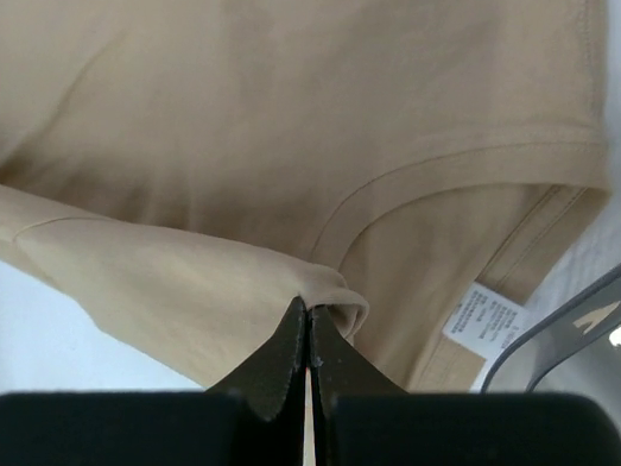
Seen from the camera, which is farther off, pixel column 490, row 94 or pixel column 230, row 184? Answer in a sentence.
Pixel column 230, row 184 is further.
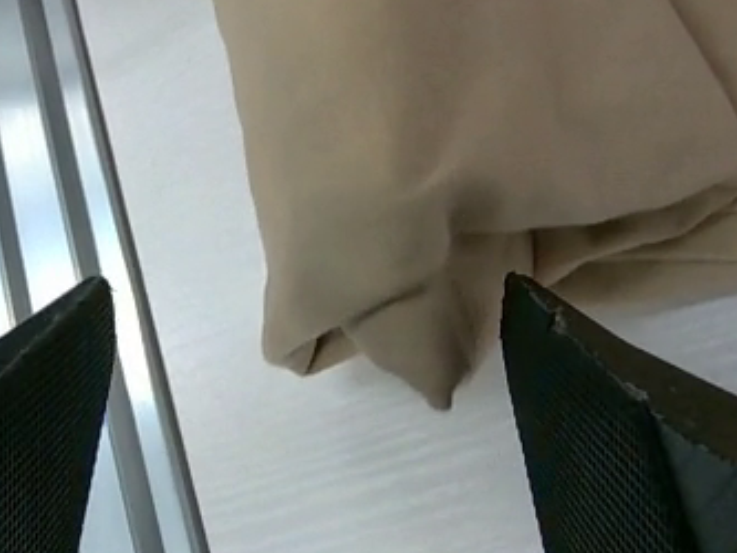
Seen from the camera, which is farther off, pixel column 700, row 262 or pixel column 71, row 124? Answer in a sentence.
Pixel column 71, row 124 is further.
